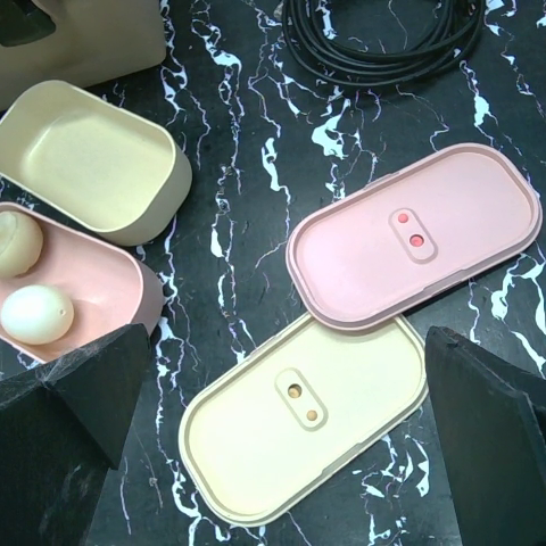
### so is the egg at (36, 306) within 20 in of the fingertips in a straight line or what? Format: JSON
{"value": true}

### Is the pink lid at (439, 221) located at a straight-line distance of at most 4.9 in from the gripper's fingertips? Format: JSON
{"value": false}

